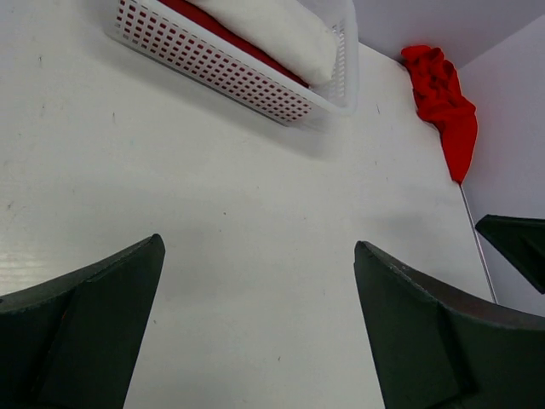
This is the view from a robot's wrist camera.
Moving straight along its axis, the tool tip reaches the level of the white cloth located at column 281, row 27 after 36.8 centimeters.
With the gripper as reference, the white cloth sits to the right.
